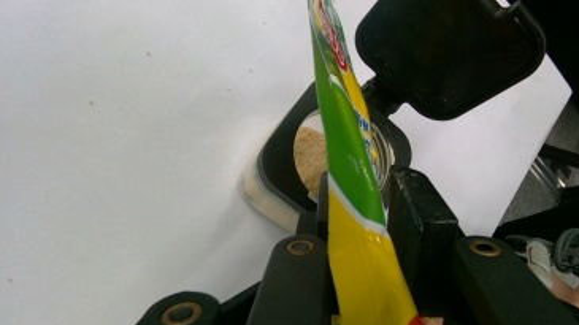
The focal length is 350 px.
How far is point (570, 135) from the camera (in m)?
1.413
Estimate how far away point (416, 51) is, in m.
0.173
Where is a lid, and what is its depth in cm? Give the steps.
Pixel: (446, 51)
Edge pixels: (364, 60), (540, 60)
Span in the image = 540 − 364 = 176 px
Real span ≈ 8.5 cm
Distance = focal length × real span / span in the image = 350 × 8.5 / 176 = 16.9 cm
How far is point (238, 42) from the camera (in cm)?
25.5
